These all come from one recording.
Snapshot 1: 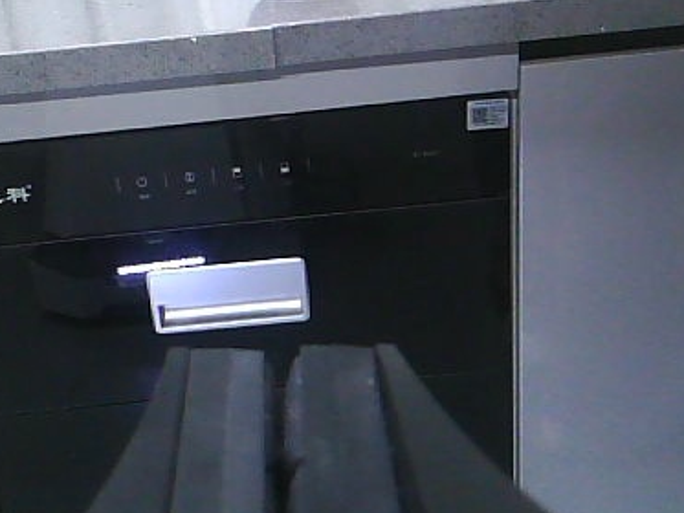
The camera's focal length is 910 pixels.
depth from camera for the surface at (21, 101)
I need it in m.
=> 0.833
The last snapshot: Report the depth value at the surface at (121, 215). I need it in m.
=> 0.901
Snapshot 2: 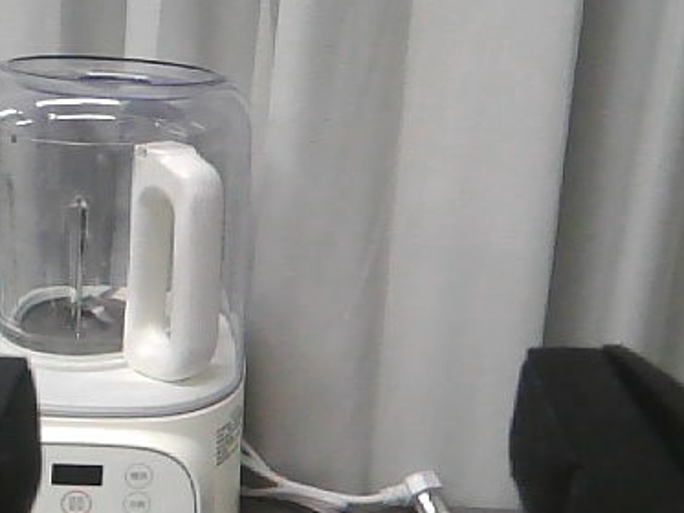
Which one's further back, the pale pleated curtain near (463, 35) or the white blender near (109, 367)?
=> pale pleated curtain
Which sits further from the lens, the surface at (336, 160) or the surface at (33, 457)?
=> surface at (336, 160)
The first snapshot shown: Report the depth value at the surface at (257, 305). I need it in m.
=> 0.962
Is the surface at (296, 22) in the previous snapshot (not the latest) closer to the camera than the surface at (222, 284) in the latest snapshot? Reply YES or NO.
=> NO
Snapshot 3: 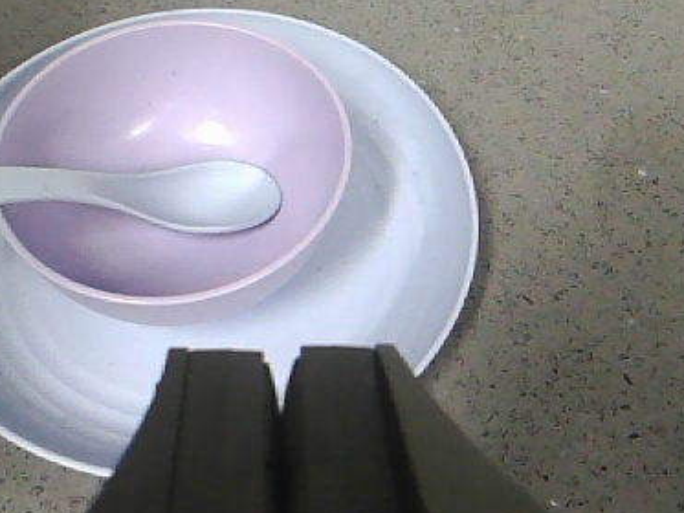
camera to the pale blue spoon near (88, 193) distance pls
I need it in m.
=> 0.327
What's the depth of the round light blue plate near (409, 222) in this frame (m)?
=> 0.378
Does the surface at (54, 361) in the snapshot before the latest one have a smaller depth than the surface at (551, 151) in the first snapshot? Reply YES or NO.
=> YES
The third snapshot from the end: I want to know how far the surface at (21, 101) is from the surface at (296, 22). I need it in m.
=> 0.270
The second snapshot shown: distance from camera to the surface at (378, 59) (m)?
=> 0.717
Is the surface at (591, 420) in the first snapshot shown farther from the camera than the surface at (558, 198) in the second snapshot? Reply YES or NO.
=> YES
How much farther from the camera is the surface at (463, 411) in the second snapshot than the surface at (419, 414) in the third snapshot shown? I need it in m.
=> 0.692
